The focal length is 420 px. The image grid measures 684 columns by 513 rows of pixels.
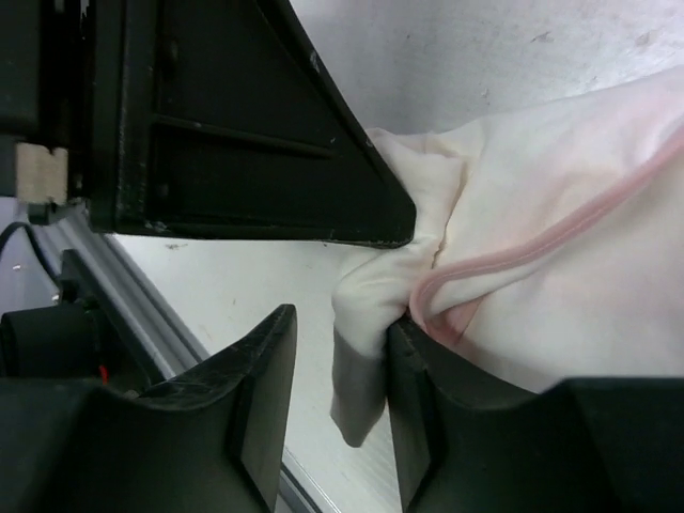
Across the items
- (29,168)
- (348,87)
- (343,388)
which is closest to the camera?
(29,168)

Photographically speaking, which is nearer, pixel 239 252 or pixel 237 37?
pixel 237 37

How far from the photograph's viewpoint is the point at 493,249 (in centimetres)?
12.4

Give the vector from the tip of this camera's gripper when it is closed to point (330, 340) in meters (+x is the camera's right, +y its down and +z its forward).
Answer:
(-0.001, 0.017, 0.026)

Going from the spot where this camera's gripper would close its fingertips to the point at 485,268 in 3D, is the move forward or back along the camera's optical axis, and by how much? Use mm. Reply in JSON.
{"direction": "back", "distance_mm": 26}

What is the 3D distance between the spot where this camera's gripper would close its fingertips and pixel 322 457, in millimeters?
77

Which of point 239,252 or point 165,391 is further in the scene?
point 239,252

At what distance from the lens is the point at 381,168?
121mm

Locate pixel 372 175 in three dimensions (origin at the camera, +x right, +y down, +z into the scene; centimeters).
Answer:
(0.9, -2.3, 12.0)

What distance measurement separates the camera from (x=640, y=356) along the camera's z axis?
0.336 ft

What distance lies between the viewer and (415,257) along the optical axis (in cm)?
13.3

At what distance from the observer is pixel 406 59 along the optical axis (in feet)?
0.472

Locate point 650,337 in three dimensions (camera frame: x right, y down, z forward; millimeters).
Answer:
(76, 20, 101)

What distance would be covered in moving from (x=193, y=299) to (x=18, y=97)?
0.193 meters

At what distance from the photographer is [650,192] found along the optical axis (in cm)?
9.9

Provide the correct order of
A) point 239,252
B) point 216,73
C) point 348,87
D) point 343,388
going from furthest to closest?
point 239,252, point 348,87, point 343,388, point 216,73

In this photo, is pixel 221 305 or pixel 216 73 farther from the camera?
pixel 221 305

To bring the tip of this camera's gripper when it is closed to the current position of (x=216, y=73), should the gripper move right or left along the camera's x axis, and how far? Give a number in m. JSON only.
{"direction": "left", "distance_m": 0.025}

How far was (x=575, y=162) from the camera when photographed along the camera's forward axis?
108 mm

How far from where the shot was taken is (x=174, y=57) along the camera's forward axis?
88 mm

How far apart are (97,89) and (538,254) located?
111mm

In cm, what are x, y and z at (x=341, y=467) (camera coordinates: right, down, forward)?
(0.1, 8.8, 17.4)

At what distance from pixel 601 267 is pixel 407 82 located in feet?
0.278

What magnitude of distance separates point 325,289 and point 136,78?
112 mm

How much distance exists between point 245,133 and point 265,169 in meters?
0.010

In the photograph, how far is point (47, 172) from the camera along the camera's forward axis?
0.069m

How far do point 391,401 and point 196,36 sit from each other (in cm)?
10.8
